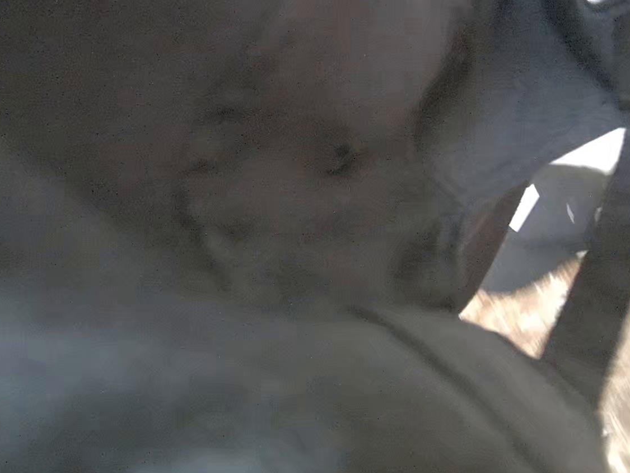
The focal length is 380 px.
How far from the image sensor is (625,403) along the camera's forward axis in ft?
0.929

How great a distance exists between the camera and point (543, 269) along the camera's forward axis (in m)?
0.419

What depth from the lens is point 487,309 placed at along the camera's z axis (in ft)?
1.416

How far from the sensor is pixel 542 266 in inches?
16.52

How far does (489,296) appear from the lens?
442mm
